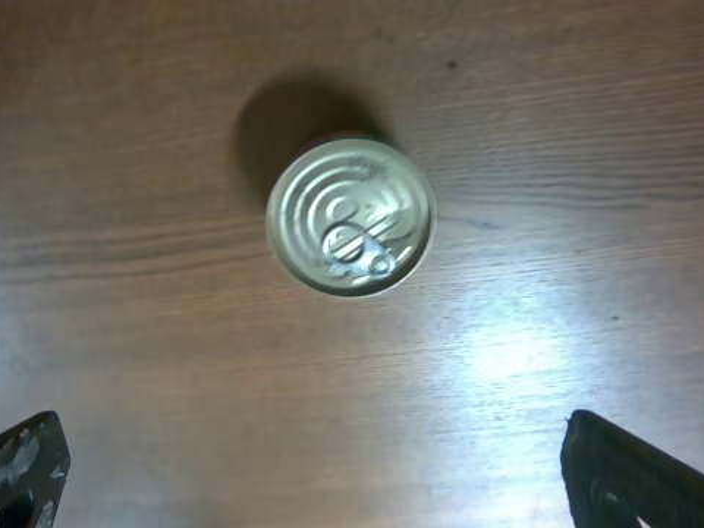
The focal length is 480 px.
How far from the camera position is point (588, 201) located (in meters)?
0.256

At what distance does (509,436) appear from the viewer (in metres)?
0.325

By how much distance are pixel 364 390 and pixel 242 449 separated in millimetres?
95

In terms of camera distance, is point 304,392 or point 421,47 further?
point 304,392

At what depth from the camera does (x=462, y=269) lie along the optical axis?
0.878ft

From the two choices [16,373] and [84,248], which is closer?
[84,248]

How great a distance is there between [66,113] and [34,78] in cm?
2.0

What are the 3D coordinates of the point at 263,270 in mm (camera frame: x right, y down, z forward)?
(-49, 4, 259)

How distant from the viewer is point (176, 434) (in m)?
0.307

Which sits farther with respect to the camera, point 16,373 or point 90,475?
point 90,475

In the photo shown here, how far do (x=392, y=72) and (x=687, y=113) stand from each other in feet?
0.475

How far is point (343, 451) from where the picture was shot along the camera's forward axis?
12.67 inches

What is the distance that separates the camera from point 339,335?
281 mm

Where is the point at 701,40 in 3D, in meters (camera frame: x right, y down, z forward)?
(0.158, -0.101, 0.225)

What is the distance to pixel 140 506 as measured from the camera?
335mm

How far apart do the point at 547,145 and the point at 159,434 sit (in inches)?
11.40

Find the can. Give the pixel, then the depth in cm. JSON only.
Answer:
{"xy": [351, 219], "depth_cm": 21.6}

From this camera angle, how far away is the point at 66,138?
22.2 cm
